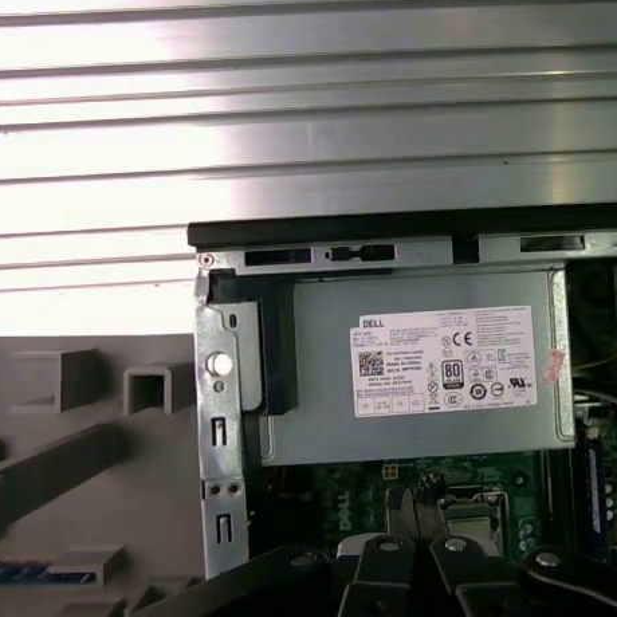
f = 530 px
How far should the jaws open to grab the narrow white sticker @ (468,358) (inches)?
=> Around 1.6 in, I'd say.
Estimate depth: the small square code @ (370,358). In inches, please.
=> Roughly 8.8 in from the viewpoint.
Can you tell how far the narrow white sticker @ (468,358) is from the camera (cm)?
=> About 22.4 cm from the camera.
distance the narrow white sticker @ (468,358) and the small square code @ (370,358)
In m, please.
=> They're about 0.041 m apart.
